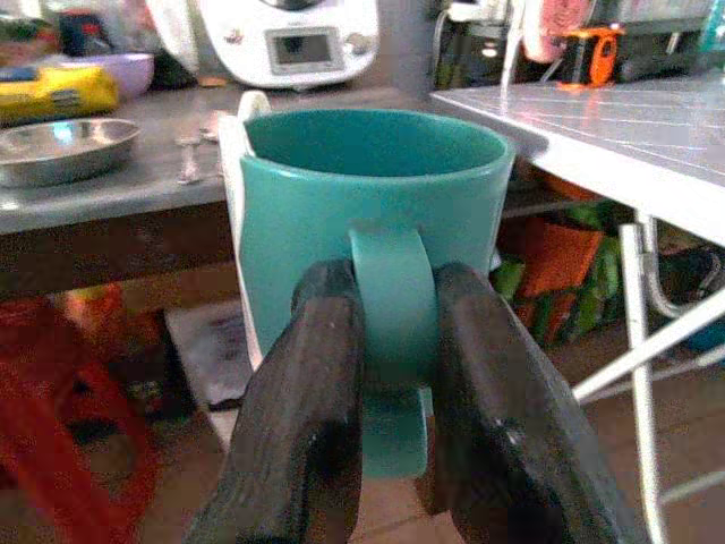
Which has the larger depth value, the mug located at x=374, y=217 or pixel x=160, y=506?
Looking at the mug located at x=374, y=217 and pixel x=160, y=506, the one further back is pixel x=160, y=506.

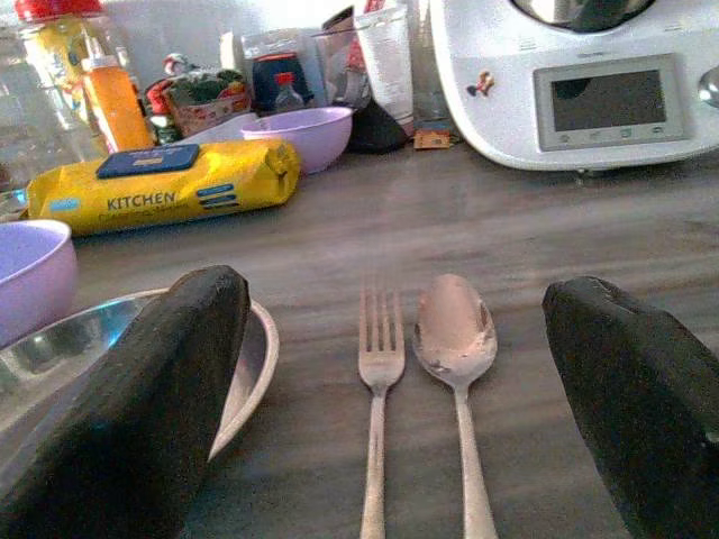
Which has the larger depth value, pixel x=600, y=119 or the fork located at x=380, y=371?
Looking at pixel x=600, y=119 and the fork located at x=380, y=371, the one further back is pixel x=600, y=119.

